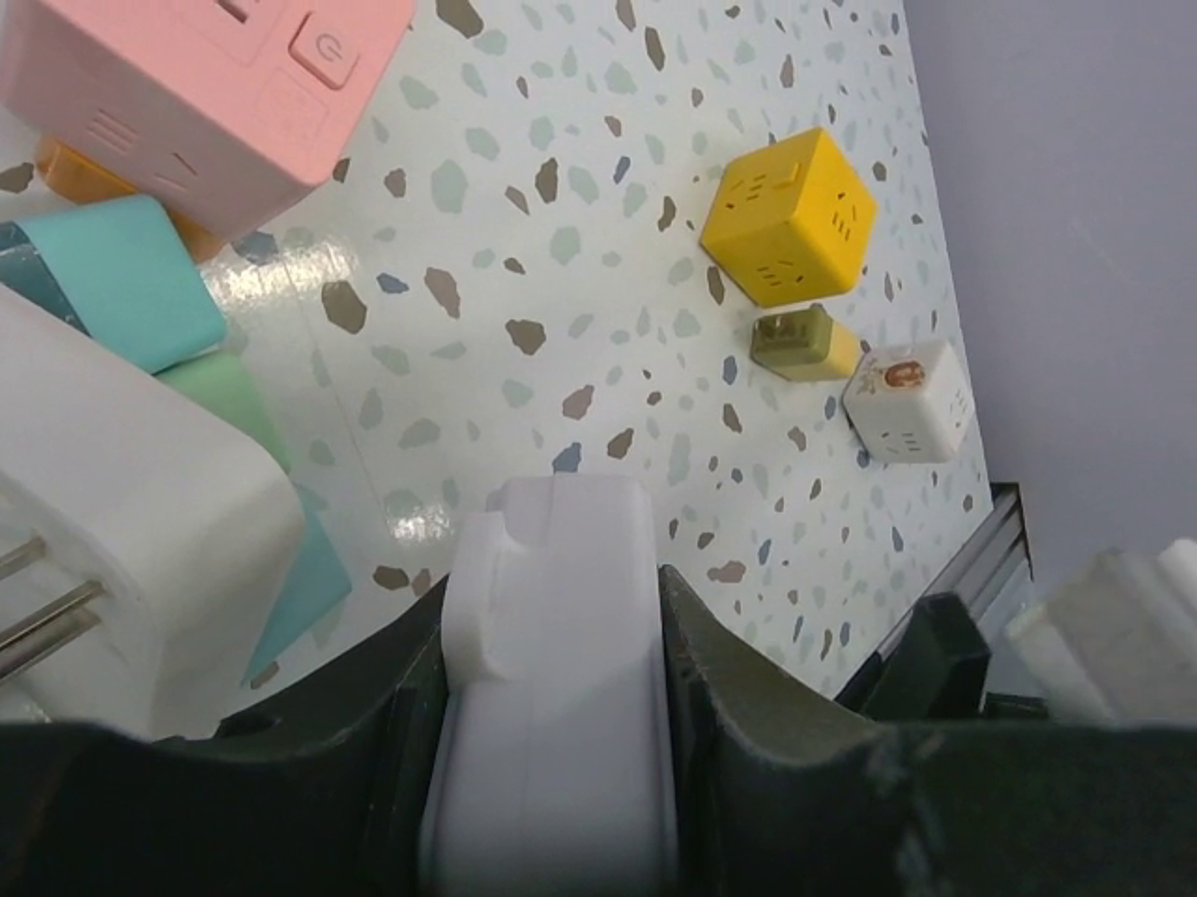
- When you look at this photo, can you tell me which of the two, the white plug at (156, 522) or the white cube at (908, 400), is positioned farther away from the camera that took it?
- the white cube
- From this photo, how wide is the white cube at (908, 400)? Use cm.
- 7.8 centimeters
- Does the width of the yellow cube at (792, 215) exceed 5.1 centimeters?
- yes
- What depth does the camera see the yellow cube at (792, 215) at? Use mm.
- 336 millimeters
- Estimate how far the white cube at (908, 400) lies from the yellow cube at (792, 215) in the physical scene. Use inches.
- 6.1 inches
